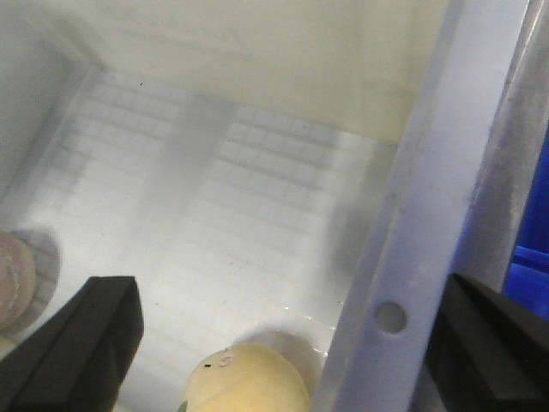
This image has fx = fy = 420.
At what distance from the camera does point (5, 178) appear (cm)? Answer in a sentence.
=> It's 38.5 cm away.
Let me know the depth of point (188, 58). Use cm. Tell me briefly.
=> About 31.5 cm from the camera.
What's the distance from my viewpoint to point (372, 44) (cm)? Tell me briefly.
=> 21.6 cm from the camera.
How far back is point (74, 69) relative to point (188, 335), as seen by the camera (cm)? Tell me briefly.
=> Around 9.0 cm, I think.
Measure how far point (436, 201) and point (188, 335) are from each other. Use cm. Tell me briefly.
=> roughly 27.4 cm
Can you see whether point (392, 115) or point (436, 201) is farther from the camera? Answer in a sentence.
=> The more distant is point (392, 115).
How much is the distance from point (188, 58) to point (372, 44) (cm)? Tell me briefly.
=> About 15.2 cm.
